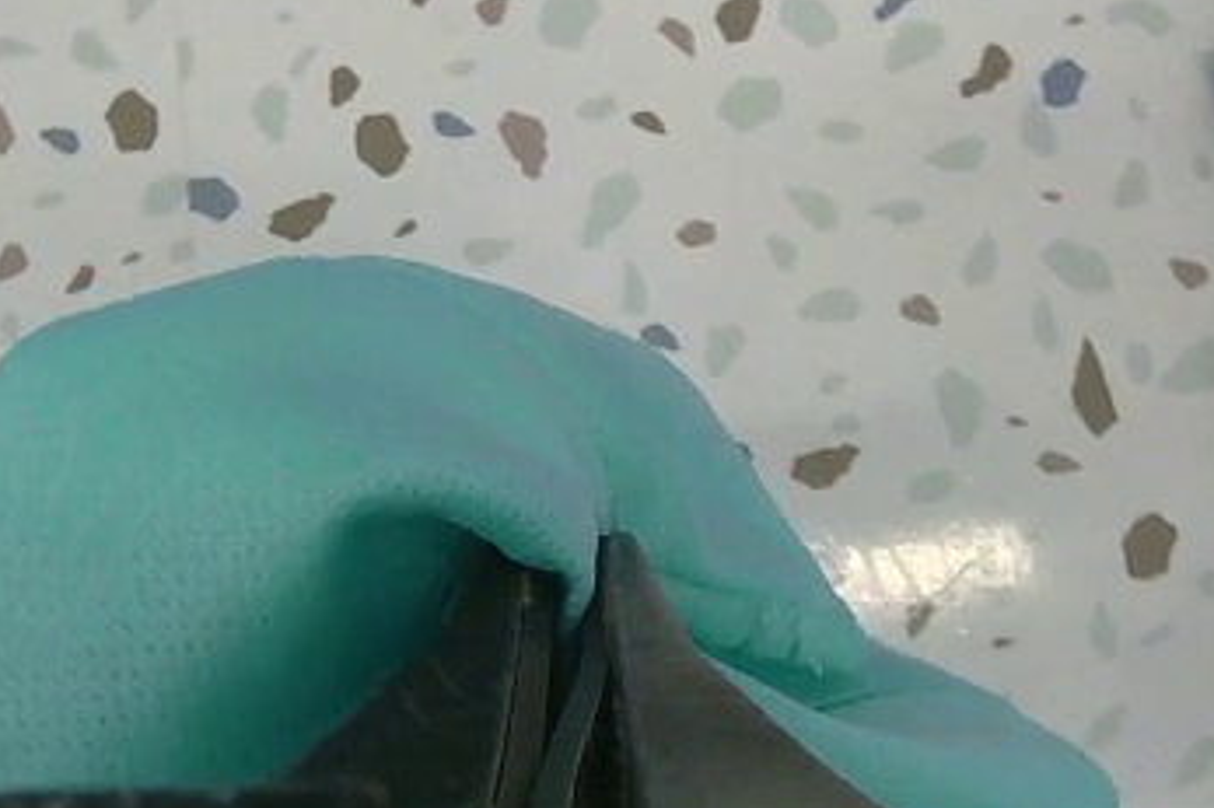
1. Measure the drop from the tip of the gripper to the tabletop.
approximately 0.22 m
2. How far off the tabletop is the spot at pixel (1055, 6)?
approximately 0.00 m
